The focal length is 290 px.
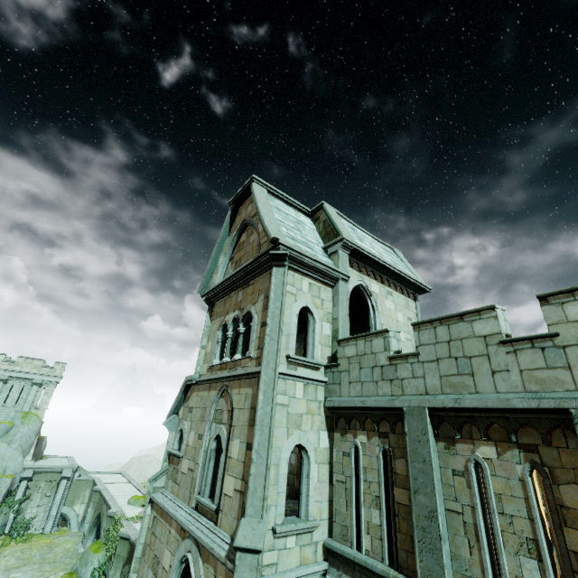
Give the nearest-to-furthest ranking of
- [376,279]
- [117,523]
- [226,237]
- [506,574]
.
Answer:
[506,574], [376,279], [226,237], [117,523]

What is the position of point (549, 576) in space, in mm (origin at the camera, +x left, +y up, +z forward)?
(-4279, -4724, 4746)

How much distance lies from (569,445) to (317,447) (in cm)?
598

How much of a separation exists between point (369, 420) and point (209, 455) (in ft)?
18.7

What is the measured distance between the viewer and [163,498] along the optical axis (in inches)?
444

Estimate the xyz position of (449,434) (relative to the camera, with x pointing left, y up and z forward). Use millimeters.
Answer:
(-3651, -3322, 6582)

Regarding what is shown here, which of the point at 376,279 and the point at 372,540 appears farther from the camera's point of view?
the point at 376,279

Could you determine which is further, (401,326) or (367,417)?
(401,326)

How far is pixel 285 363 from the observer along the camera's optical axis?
29.9ft

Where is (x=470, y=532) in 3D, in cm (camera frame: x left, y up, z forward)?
(-361, -485, 575)

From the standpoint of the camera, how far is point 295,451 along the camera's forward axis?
14.8m

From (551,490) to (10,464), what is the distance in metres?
43.5

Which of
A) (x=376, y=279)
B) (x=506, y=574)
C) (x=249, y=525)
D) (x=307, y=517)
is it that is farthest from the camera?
(x=376, y=279)

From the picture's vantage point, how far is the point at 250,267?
1125 centimetres

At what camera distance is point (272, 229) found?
10.2 meters

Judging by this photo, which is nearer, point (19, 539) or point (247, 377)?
point (247, 377)

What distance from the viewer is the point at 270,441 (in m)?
7.76

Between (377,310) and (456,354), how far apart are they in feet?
20.4

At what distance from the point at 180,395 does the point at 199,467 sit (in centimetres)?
379

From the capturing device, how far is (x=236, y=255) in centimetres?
1383

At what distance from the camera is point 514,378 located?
19.0ft

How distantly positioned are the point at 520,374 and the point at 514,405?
2.07 ft

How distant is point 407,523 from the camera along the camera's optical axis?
668 centimetres
